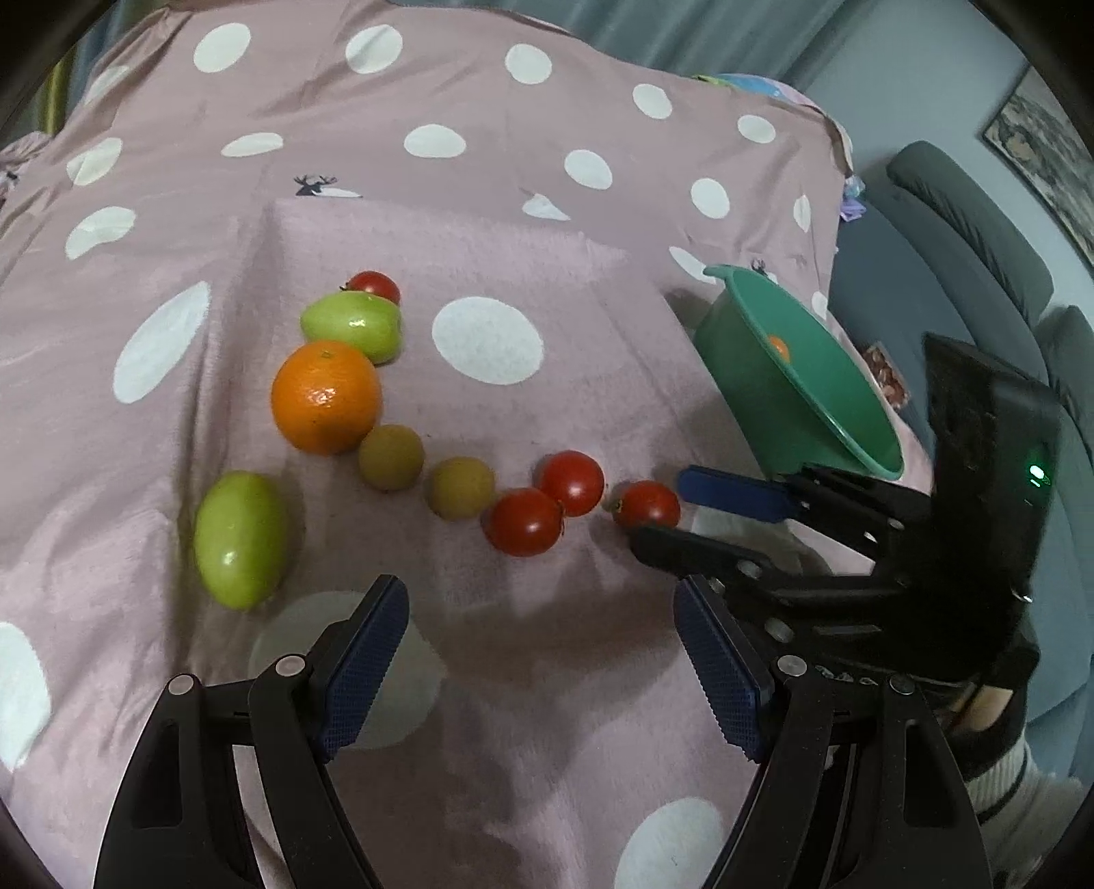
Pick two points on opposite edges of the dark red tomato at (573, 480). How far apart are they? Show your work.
Real size ≈ 2.9 cm
Endpoints: (550, 457), (596, 504)
Size in pixels = √((596 - 550)² + (504 - 457)²) = 66 px
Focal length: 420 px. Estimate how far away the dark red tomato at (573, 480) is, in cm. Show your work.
Depth = focal length × real size / size in pixels = 420 × 2.9 / 66 = 18.5 cm
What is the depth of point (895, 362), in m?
0.56
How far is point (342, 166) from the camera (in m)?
0.28
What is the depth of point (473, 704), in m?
0.11
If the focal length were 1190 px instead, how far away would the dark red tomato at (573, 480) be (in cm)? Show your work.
Depth = focal length × real size / size in pixels = 1190 × 2.9 / 66 = 52.3 cm
